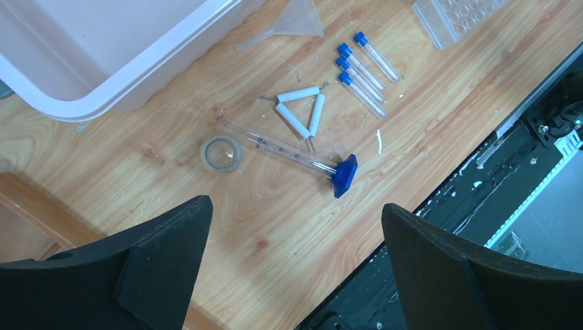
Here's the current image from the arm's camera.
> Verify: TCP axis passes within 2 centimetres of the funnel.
Nope.
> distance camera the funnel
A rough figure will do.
Roughly 37 centimetres.
